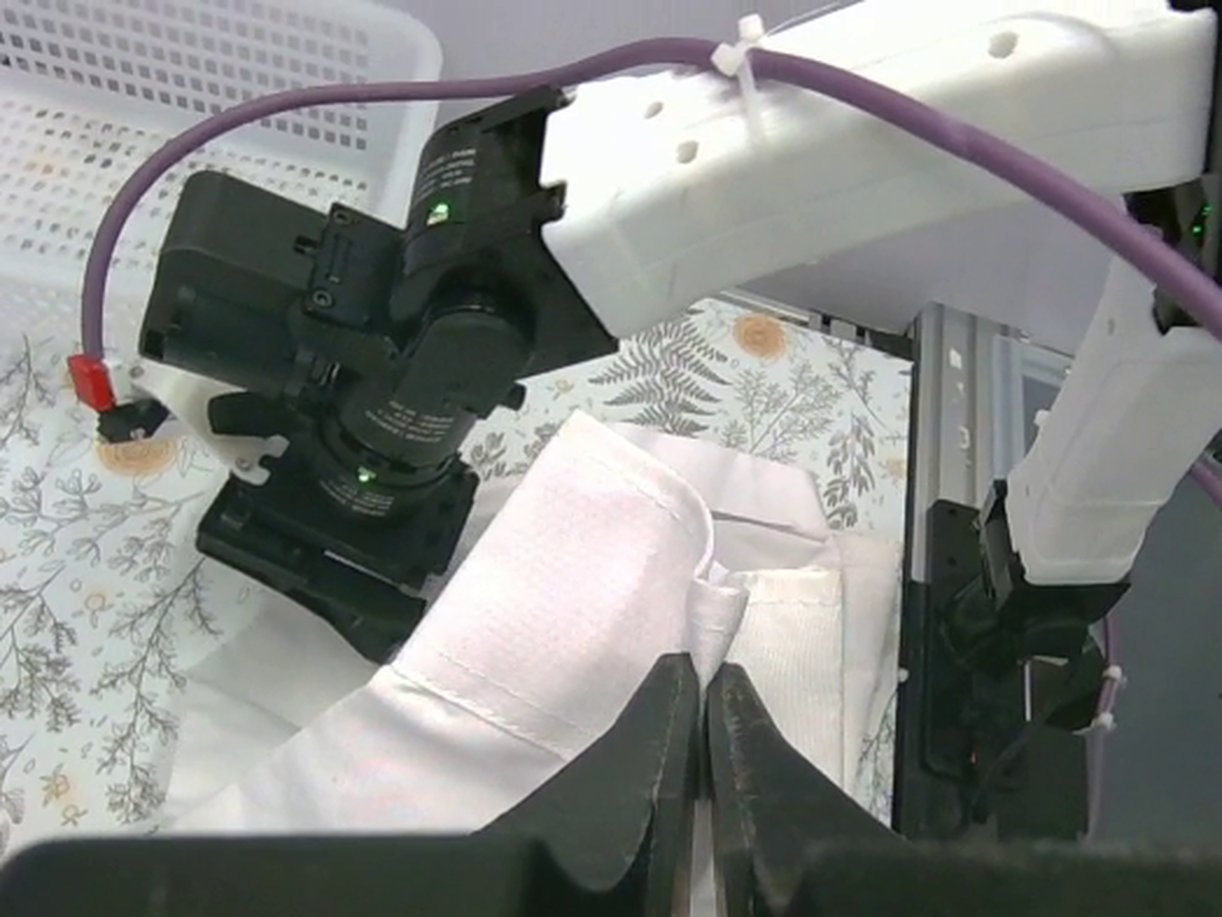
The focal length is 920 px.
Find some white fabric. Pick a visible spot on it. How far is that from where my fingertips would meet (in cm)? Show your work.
Where the fingertips would meet: at (700, 679), depth ≈ 14.9 cm
White fabric: at (642, 547), depth ≈ 15.9 cm
Ahead = object depth − fingertip depth = 15.9 − 14.9 = 1.0 cm
Right of the fingertips ≈ -1.0 cm
Down from the fingertips ≈ -2.2 cm
Total distance = √(ahead² + right² + down²) = √(1.0² + (-1.0)² + (-2.2)²) = 2.6 cm
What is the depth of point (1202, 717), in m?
0.635
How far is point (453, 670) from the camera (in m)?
0.160
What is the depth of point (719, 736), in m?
0.107
